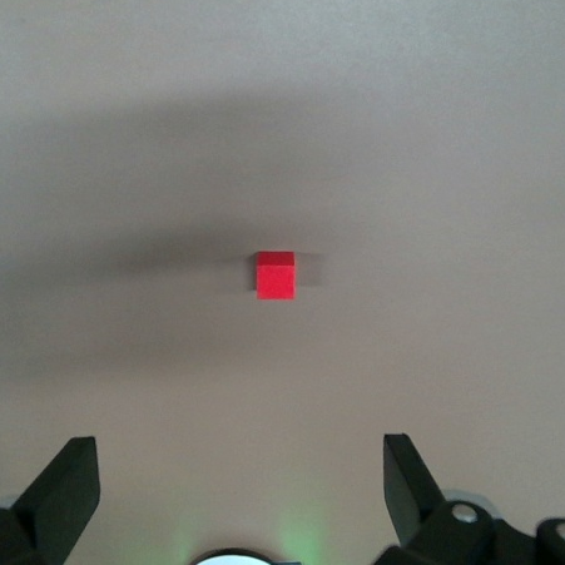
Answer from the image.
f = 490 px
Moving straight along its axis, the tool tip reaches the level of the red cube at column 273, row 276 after 0.29 m.
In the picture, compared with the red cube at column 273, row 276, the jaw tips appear lower.
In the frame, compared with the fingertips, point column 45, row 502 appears lower.
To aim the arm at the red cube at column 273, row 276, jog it 0.01 m right and 0.02 m up.
